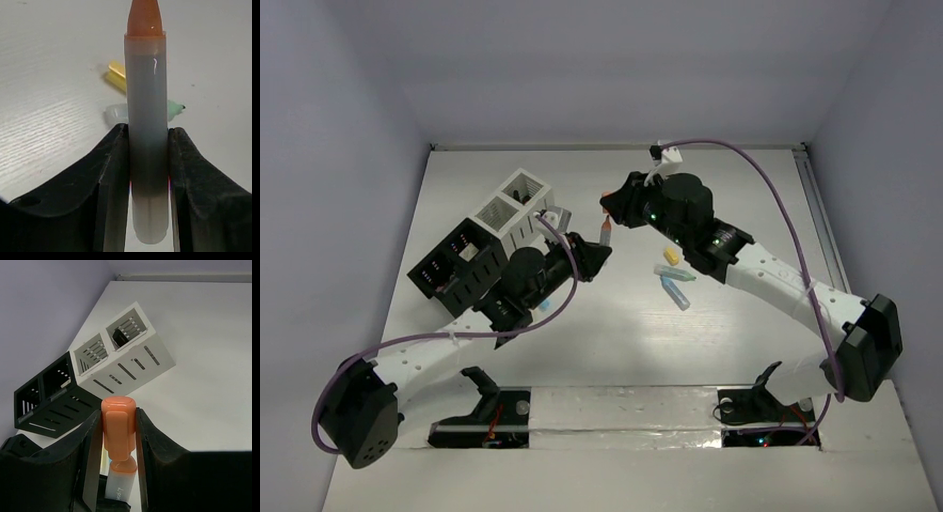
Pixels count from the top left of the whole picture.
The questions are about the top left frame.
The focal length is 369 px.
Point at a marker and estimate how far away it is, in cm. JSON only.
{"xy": [146, 73], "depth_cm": 11.8}
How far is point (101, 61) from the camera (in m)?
0.43
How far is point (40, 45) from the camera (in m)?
0.40
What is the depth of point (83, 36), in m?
0.43
